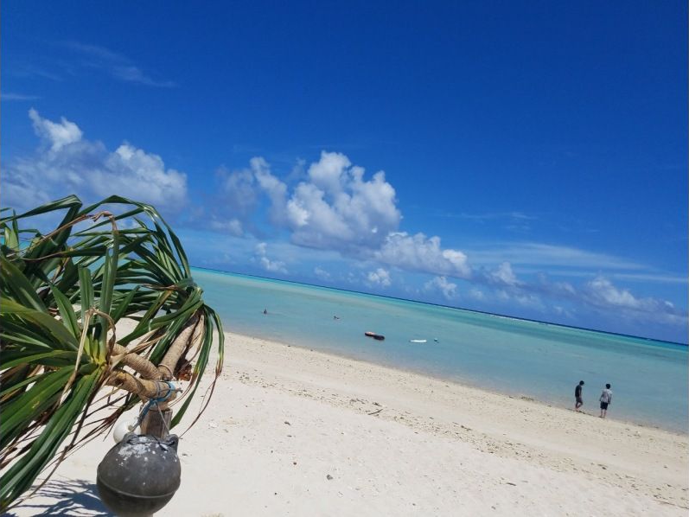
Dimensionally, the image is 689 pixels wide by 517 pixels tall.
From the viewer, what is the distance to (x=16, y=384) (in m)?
2.19

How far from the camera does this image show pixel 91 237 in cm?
285

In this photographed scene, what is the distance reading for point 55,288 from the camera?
221 centimetres

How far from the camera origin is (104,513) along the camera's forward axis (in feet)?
12.5

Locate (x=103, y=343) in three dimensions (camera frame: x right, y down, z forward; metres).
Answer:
(-1.10, 0.39, 2.24)

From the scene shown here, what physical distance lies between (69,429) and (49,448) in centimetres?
10

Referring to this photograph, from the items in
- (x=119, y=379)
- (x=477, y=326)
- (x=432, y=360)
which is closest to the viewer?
(x=119, y=379)

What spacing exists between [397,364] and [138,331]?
19.2m

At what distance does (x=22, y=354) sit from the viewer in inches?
78.6

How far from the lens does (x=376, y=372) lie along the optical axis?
57.1 feet

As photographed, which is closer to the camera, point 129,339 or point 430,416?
point 129,339

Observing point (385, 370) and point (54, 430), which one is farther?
point (385, 370)

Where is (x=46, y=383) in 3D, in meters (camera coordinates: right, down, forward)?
(-1.19, 0.50, 1.95)

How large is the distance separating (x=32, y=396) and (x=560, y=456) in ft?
33.9

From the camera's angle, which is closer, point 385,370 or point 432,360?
point 385,370

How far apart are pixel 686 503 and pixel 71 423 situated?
9.55 m

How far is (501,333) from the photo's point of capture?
2560 inches

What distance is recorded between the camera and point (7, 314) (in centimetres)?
207

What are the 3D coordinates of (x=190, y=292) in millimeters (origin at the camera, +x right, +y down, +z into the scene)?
(-969, 216, 3079)

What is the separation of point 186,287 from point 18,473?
1373mm

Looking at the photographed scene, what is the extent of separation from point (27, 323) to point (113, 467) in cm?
83

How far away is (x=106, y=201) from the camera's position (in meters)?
2.66

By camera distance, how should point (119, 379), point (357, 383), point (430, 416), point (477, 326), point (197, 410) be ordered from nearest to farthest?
1. point (119, 379)
2. point (197, 410)
3. point (430, 416)
4. point (357, 383)
5. point (477, 326)
